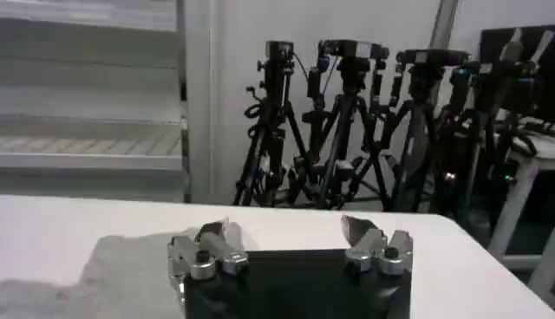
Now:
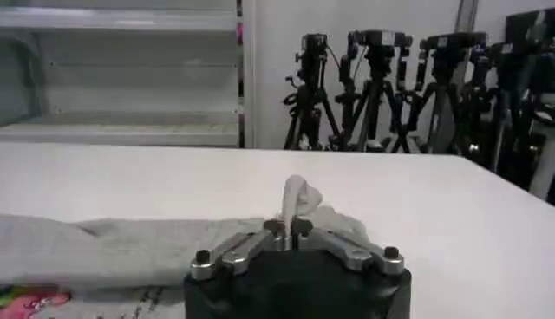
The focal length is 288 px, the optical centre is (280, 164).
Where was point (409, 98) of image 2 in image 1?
[383, 115]
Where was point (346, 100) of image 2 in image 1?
[314, 119]
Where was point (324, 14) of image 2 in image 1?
[294, 14]
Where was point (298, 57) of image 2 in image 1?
[261, 66]
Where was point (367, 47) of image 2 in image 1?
[339, 57]
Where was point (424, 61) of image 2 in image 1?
[400, 75]
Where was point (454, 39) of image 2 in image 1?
[434, 56]
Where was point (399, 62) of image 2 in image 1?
[374, 76]
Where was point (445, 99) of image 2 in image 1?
[421, 118]
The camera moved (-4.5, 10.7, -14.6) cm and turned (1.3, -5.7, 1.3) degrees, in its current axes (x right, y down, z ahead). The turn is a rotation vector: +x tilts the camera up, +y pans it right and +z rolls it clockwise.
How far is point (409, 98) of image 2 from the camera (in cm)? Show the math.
In image 1: (383, 115)
Lens distortion: small
Corrected for the turn = (383, 115) rotated by (-1.3, 5.7, -1.3) degrees = (415, 117)
Disparity in y = 117 - 98 = 19 px
Pixels from centre = 117 - 164 = -47 px
Depth = (focal length · move down - pixels from centre · move ahead) / disparity = (288 · 10.7 - (-47) · (-14.6)) / 19 = (3081.6 - 686.2) / 19 = 2395.4 / 19 = 126.1 cm
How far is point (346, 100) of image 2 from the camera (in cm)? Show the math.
In image 1: (314, 119)
Lens distortion: small
Corrected for the turn = (314, 119) rotated by (-1.3, 5.7, -1.3) degrees = (342, 124)
Disparity in y = 124 - 100 = 24 px
Pixels from centre = 124 - 164 = -40 px
Depth = (focal length · move down - pixels from centre · move ahead) / disparity = (288 · 10.7 - (-40) · (-14.6)) / 24 = (3081.6 - 584) / 24 = 2497.6 / 24 = 104.1 cm
